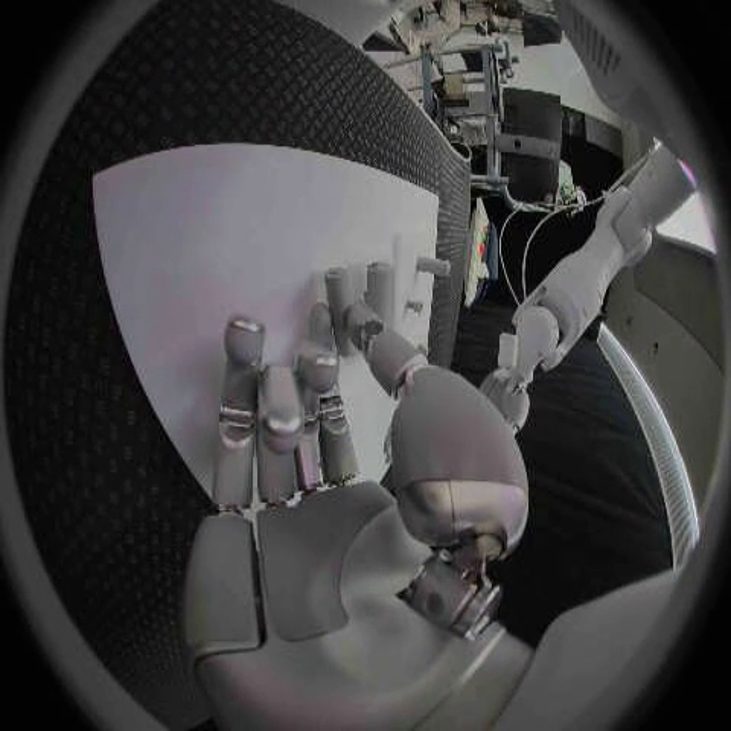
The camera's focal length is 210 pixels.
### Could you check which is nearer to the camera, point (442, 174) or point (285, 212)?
point (285, 212)

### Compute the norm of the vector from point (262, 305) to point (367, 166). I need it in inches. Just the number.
5.2

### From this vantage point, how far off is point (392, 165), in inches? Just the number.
6.9

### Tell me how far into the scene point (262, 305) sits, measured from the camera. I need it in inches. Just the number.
4.3

